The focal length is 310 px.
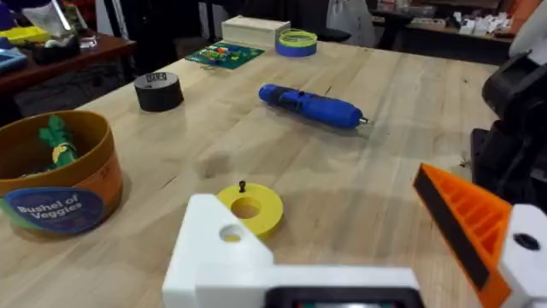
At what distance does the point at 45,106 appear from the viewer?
2705 millimetres

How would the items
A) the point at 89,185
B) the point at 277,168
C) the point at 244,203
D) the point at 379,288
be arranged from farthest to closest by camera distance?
the point at 277,168 > the point at 244,203 > the point at 89,185 > the point at 379,288

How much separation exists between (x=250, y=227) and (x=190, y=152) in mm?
200

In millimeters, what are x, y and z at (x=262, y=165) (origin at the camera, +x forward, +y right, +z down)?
(469, -12, 12)

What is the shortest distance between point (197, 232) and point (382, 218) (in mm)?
306

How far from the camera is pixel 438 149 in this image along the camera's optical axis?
1.652 ft

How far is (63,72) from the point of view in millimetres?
1151

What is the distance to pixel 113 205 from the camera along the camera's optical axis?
0.384 meters

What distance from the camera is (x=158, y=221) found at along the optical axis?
1.250 feet

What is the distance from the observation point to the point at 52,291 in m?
0.307

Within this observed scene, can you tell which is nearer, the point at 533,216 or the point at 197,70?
the point at 533,216

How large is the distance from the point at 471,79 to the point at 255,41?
23.06 inches

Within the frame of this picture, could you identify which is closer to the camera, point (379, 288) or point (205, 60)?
point (379, 288)

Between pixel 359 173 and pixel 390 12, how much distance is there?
1460mm

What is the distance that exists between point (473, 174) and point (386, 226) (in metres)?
0.167

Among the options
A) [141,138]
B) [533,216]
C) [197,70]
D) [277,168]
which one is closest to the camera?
[533,216]

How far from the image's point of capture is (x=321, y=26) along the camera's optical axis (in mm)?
1533

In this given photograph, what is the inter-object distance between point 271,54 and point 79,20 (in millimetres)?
1049

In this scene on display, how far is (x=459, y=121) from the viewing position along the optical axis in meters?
0.572

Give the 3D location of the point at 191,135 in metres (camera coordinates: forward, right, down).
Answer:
(0.537, -0.137, -0.037)

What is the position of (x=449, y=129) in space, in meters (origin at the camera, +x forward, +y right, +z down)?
(0.553, 0.316, -0.049)

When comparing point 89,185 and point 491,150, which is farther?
point 491,150

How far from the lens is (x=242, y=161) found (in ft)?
1.565
